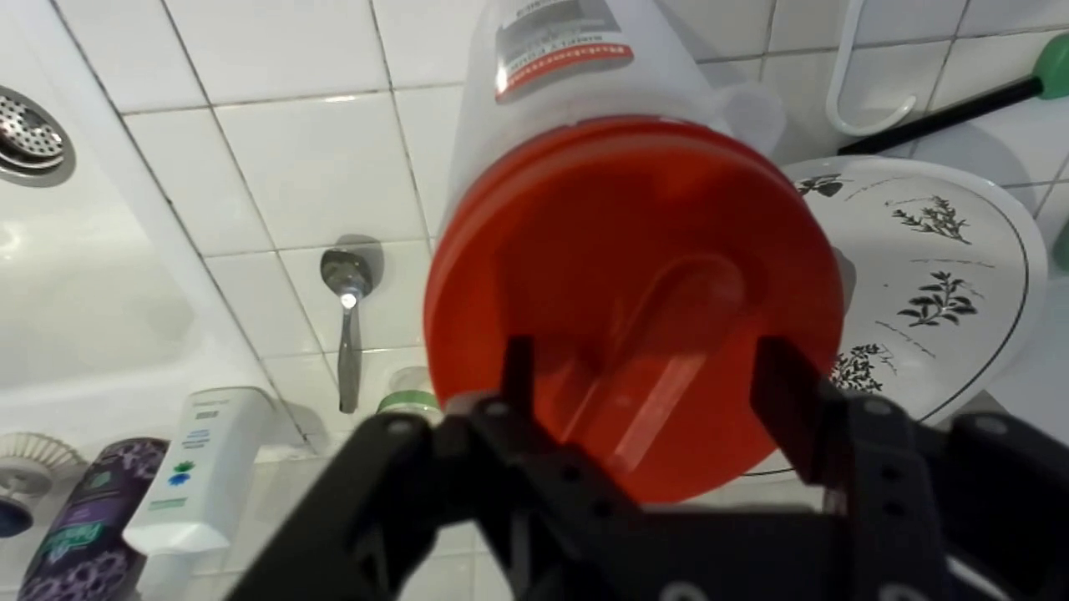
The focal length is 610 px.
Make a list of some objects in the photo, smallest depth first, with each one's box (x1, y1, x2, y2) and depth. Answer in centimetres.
white plastic hook: [825, 0, 917, 136], 35.6 cm
white plate: [783, 157, 1047, 423], 43.6 cm
metal spoon: [321, 248, 373, 414], 44.4 cm
white plastic bottle: [124, 388, 272, 556], 46.1 cm
purple bottle: [18, 438, 168, 601], 50.3 cm
metal sink drain: [0, 86, 74, 187], 61.7 cm
white sink: [0, 0, 271, 459], 63.9 cm

